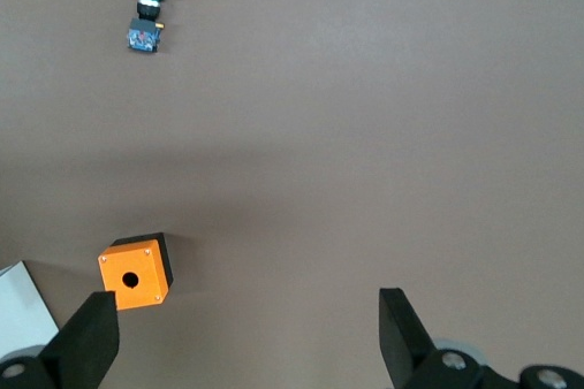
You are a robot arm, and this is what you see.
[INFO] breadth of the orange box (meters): 0.086
